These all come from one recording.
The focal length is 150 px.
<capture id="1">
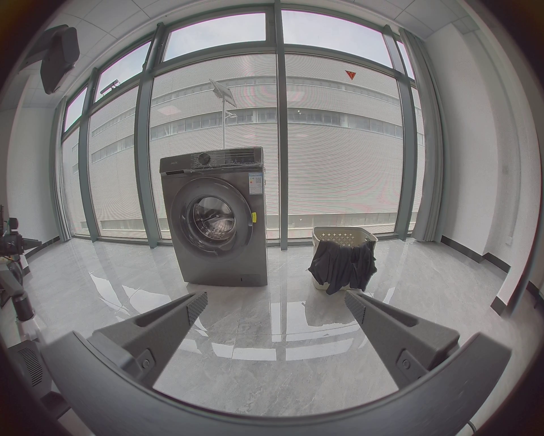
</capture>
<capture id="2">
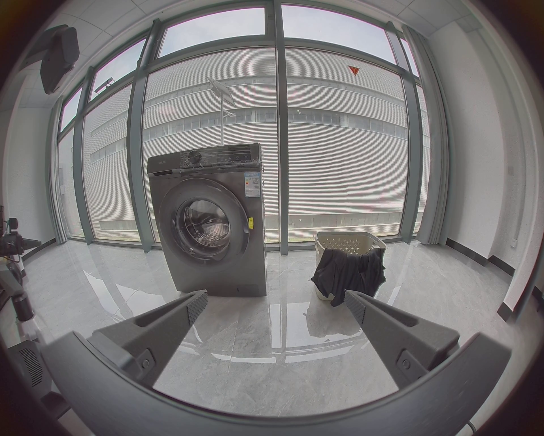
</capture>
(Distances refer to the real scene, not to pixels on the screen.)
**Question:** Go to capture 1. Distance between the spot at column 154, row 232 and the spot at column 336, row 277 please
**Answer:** 1.86 m or so.

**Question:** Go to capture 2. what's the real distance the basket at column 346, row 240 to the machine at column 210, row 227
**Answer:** roughly 0.83 m

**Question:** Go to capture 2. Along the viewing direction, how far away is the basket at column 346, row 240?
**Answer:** The depth is 0.90 m.

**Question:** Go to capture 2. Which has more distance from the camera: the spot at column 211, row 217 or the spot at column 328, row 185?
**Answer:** That would be the spot at column 328, row 185.

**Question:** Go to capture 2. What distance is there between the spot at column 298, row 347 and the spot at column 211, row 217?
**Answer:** Roughly 0.74 m.

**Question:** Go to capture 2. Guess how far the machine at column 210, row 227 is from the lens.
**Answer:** It's about 0.73 m away.

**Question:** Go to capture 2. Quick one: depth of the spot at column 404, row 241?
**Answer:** It's 1.38 m away.

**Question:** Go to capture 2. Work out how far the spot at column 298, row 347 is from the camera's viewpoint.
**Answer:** Maybe 0.52 m.

